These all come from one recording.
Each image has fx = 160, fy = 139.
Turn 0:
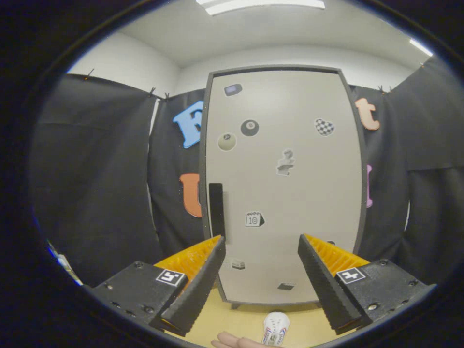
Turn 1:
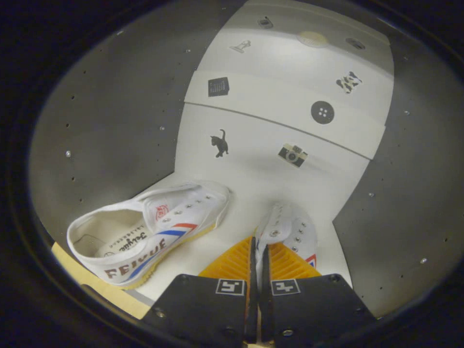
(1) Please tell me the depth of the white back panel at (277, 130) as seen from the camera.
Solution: 0.231 m, roughly.
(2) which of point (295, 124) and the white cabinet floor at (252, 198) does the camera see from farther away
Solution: The white cabinet floor at (252, 198) is deeper.
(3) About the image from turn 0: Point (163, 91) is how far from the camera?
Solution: I'd estimate 1.822 m.
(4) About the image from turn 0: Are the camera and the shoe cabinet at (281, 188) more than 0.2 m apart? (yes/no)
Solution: yes
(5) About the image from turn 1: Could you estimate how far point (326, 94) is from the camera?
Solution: It's 0.183 m away.
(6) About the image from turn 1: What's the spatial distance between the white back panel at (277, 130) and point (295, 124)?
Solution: I'd say 0.032 m.
